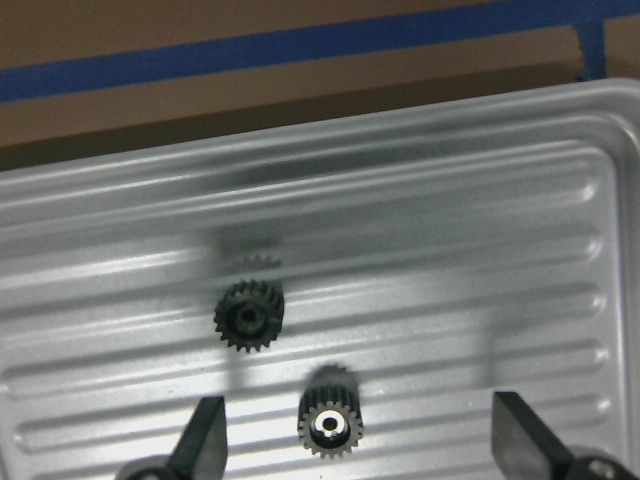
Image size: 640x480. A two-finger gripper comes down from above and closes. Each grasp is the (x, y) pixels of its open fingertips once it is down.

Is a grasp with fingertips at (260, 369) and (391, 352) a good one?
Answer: No

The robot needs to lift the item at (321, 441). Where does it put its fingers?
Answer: [[263, 418], [393, 412]]

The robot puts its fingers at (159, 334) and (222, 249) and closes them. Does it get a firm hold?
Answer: No

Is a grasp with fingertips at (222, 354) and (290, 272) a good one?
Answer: Yes

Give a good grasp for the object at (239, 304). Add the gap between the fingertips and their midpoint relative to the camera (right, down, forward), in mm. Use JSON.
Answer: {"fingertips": [[191, 280], [311, 340]], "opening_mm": 43, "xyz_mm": [-23, 23, 151]}

